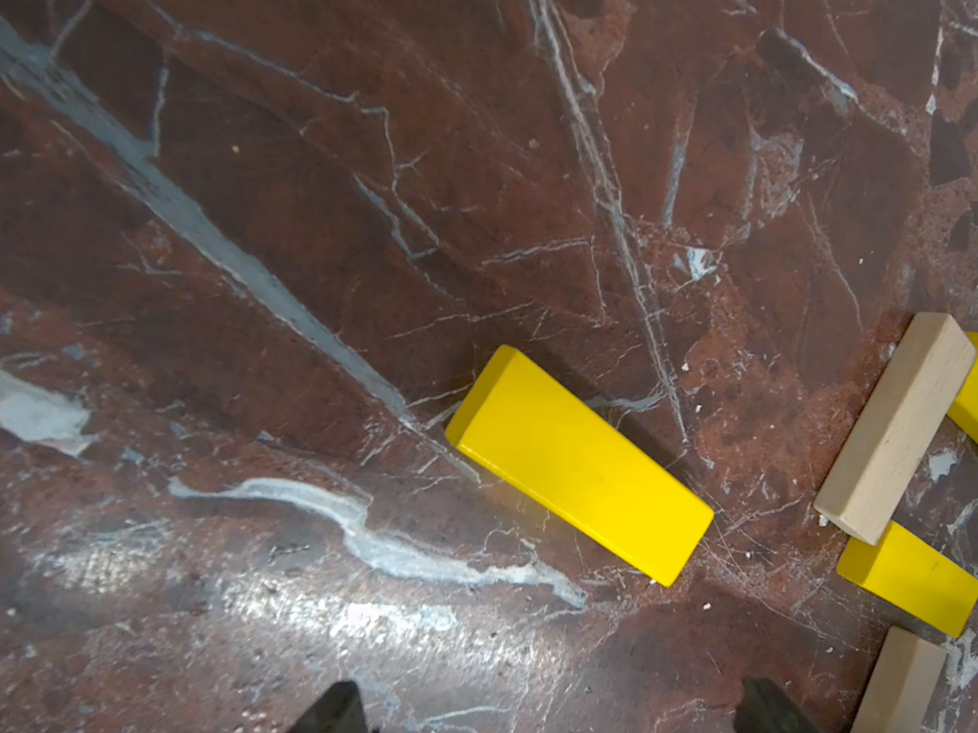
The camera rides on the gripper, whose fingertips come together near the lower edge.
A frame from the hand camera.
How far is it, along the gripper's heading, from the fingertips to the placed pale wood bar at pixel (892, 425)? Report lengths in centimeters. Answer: Something like 12.1 centimeters.
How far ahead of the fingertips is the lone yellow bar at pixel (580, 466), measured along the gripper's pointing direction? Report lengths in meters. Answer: Roughly 0.068 meters ahead of the tips.
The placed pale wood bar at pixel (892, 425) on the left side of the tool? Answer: No
